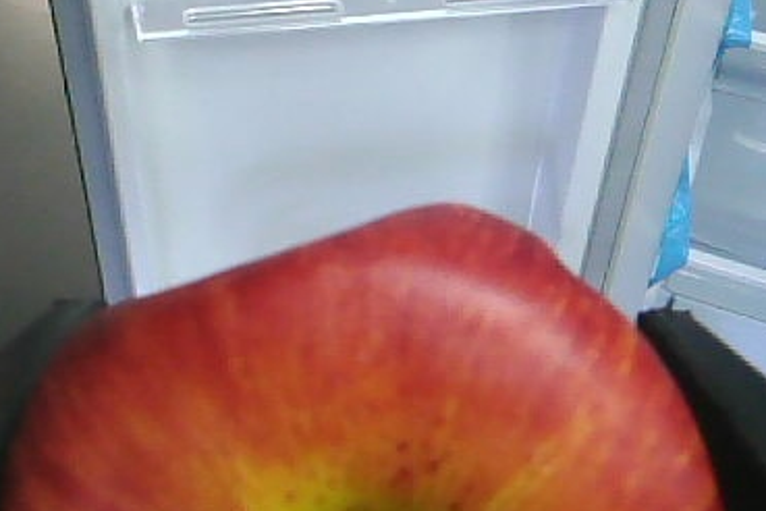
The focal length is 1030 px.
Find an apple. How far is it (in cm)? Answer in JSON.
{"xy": [376, 437], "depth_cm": 8.5}
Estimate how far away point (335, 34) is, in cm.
63.1
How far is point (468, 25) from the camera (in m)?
0.644
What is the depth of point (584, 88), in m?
0.664
